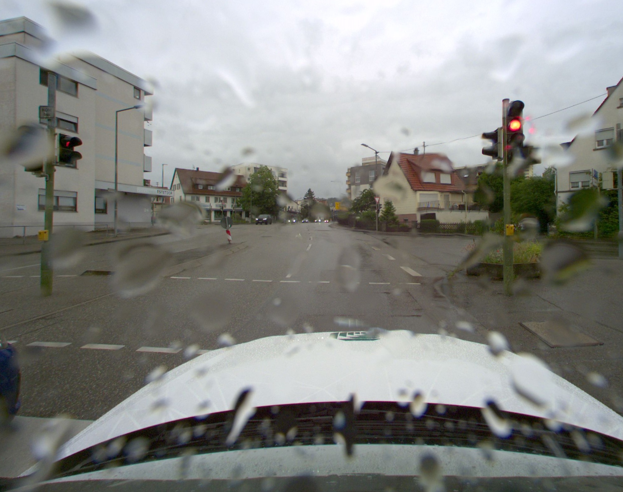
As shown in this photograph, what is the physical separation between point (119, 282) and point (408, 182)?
29.4m

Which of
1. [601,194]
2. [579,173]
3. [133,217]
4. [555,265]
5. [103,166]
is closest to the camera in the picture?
[555,265]

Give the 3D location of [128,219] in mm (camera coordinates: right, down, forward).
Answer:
(-17580, -2739, 32184)

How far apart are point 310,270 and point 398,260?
11.3 feet

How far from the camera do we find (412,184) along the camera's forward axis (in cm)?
3107

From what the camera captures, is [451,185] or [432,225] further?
[451,185]

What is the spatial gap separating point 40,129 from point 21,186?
21997 millimetres

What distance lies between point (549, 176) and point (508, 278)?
93.4ft

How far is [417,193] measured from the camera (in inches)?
1222

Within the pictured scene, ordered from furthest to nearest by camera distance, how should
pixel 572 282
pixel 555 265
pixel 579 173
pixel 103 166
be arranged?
1. pixel 103 166
2. pixel 579 173
3. pixel 555 265
4. pixel 572 282

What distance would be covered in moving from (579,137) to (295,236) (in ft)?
73.4

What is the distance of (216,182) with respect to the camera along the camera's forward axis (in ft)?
259

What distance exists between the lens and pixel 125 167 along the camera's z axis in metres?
31.5

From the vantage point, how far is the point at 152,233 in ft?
83.0

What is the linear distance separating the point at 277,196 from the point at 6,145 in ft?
183

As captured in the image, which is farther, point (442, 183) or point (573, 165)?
point (442, 183)

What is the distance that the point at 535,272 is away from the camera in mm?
6178

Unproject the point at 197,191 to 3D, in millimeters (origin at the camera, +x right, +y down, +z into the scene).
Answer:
(-26063, -12827, 74366)

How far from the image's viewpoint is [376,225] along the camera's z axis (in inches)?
1223

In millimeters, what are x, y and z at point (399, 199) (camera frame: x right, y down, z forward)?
(10296, -5311, 33948)

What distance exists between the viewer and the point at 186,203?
239ft

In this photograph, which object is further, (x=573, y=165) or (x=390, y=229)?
(x=390, y=229)

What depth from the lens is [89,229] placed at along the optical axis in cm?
2703
